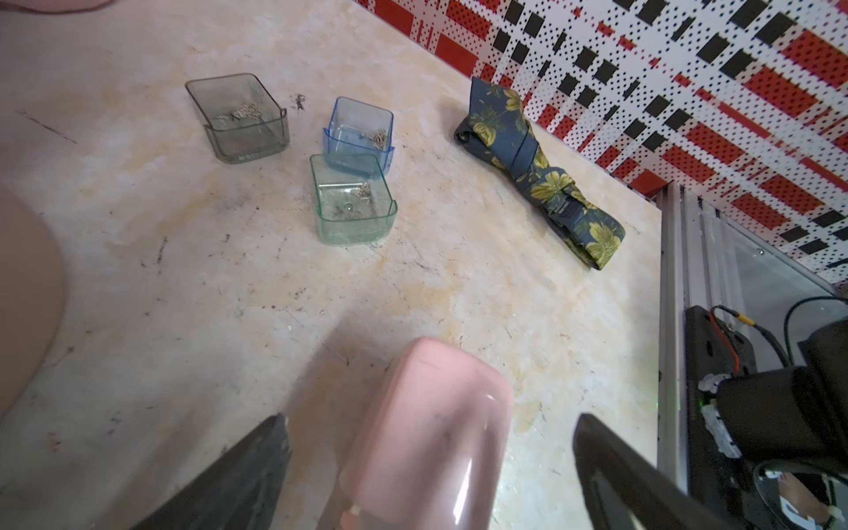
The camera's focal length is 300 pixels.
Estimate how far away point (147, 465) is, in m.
0.140
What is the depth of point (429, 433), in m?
0.111
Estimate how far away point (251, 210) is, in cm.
21.6
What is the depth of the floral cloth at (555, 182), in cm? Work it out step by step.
Physical span ≈ 19.9 cm
Edges: (470, 101), (620, 244)
Span in the image = √((620 - 470)² + (244 - 101)²) = 207 px
Distance = focal length · physical span / span in the image = 300 · 19.9 / 207 = 28.8 cm
